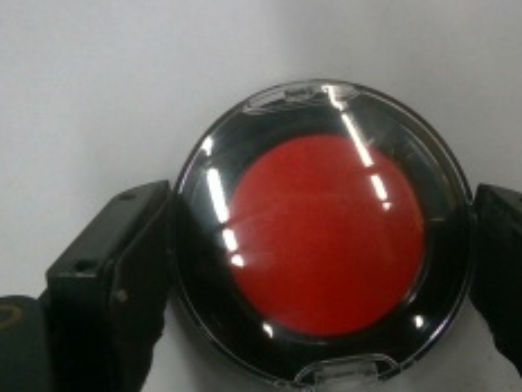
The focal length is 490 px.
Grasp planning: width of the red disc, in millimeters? 35 mm
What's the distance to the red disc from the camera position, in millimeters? 86 mm
